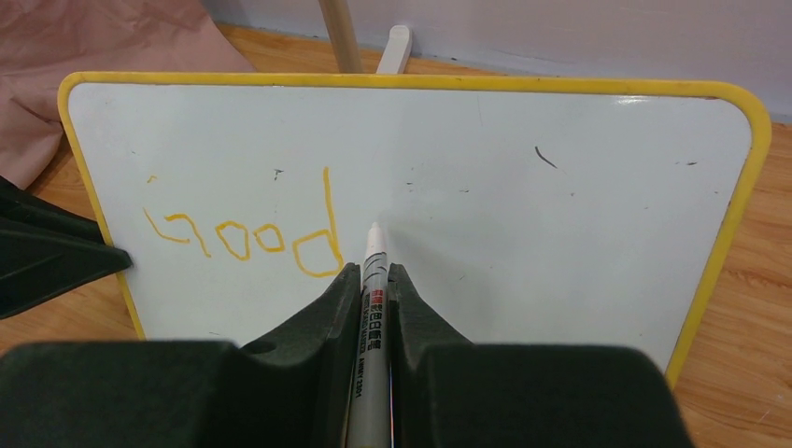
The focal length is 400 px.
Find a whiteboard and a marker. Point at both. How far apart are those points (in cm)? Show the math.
Whiteboard: pixel (545, 196), depth ≈ 18.6 cm
Marker: pixel (364, 425), depth ≈ 8.4 cm
Offset in the image plane ≈ 9.5 cm
Depth offset = 18.6 − 8.4 = 10.2 cm
Straight-line distance = √(offset in the image plane² + depth offset²) = √(9.5² + 10.2²) = 13.9 cm
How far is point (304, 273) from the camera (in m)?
0.237
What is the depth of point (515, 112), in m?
0.176
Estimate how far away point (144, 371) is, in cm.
3.3
